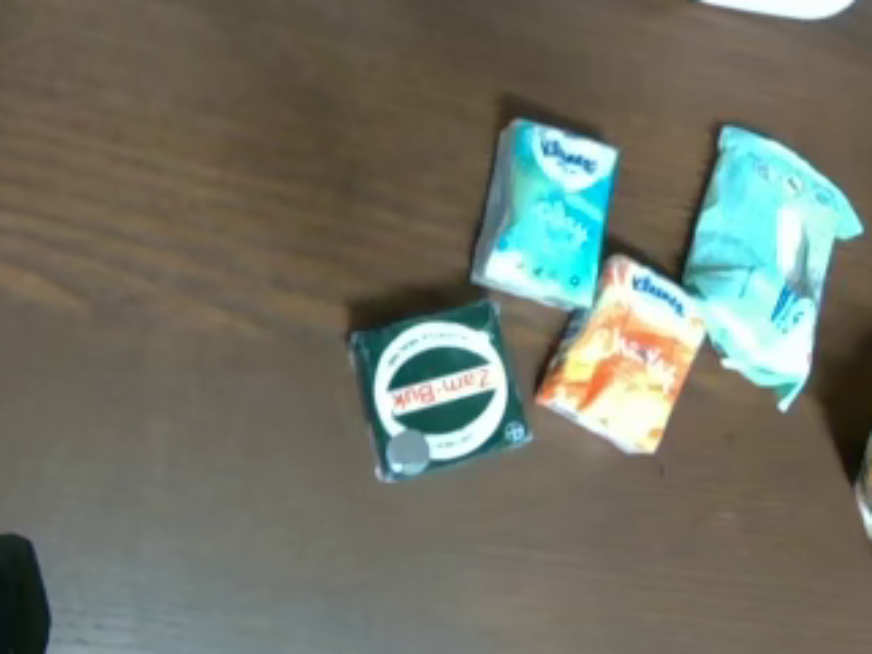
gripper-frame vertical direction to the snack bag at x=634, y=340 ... Down.
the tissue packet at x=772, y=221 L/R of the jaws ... Right.
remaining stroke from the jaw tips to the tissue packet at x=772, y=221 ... 29.9cm.
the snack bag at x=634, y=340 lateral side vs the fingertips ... Right.
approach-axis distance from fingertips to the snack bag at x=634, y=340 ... 25.6cm.
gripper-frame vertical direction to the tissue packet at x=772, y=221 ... Down.
